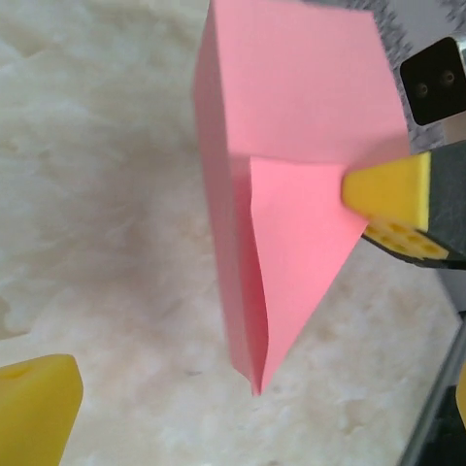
Q1. How far past the fingertips, in the pointing direction, is the paper located at <297, 101>?
A1. The paper located at <297, 101> is 0.113 m ahead.

Q2. For a straight-on approach to the paper located at <297, 101>, what lateral and vertical repositioning does the gripper need first?
A2. 0.012 m right and 0.051 m up to line up with the paper located at <297, 101>.

